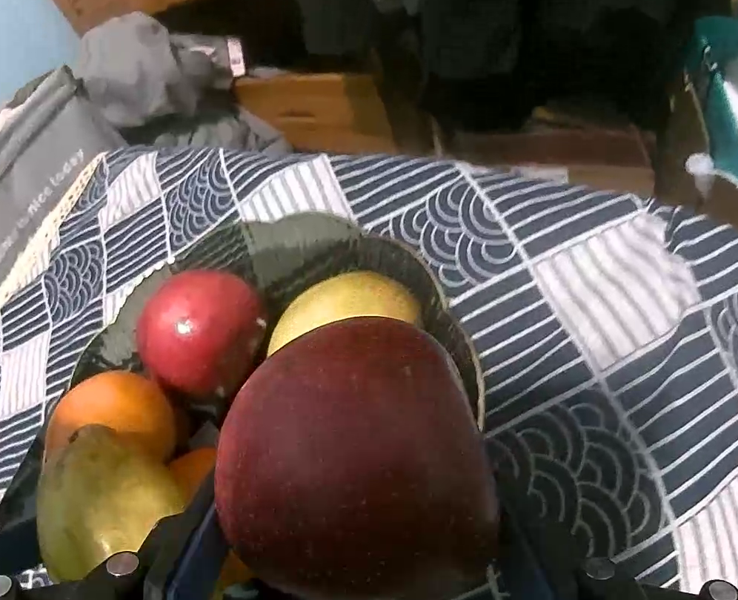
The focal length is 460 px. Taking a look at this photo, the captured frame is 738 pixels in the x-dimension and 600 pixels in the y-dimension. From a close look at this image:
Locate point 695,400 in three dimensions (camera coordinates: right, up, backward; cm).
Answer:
(13.8, -3.7, -15.3)

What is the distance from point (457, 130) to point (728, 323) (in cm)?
60.3

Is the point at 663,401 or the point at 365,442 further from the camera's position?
the point at 663,401

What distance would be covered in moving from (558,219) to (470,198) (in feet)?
0.17

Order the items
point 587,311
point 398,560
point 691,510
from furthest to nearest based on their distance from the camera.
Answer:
1. point 587,311
2. point 691,510
3. point 398,560

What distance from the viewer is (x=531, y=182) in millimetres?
240

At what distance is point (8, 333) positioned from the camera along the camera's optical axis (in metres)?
0.35

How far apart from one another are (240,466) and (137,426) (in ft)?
0.36

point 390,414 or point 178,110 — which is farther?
point 178,110

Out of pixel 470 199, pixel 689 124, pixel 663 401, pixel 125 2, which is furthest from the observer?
pixel 125 2

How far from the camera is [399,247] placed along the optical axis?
20.1cm

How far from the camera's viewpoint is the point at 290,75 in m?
0.75

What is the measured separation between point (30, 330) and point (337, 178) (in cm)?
32.0

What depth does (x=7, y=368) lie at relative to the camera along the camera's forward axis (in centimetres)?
33.0

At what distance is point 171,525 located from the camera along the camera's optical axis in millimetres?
80

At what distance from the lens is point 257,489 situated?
7.9cm

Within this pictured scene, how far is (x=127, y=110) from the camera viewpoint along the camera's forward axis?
2.088 feet

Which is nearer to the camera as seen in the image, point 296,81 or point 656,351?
point 656,351

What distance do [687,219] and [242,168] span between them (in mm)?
292

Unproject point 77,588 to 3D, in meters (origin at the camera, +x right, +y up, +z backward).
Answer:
(-0.052, -0.049, -0.056)

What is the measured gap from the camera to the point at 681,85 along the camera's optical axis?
37.6cm

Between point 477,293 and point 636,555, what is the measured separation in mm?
142

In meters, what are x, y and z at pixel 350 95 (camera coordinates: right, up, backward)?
(-0.028, 0.340, -0.704)
